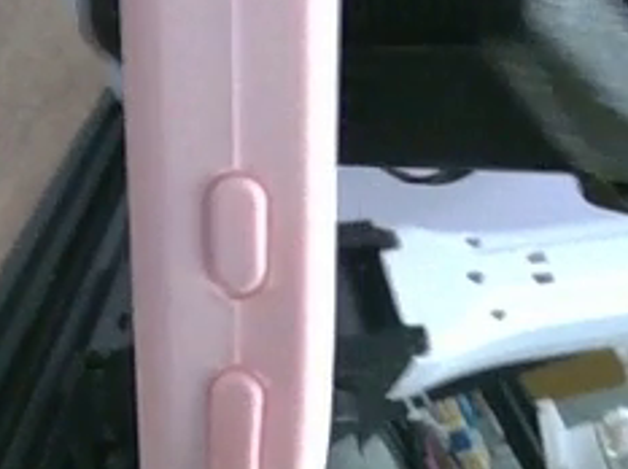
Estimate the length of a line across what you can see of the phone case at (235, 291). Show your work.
Physical size ~ 1.4 cm
Edge pixels: (133, 291), (332, 291)
Size in the image = 332 - 133 = 199 px
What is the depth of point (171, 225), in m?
0.069
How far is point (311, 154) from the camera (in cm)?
6.6
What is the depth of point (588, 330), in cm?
44.8
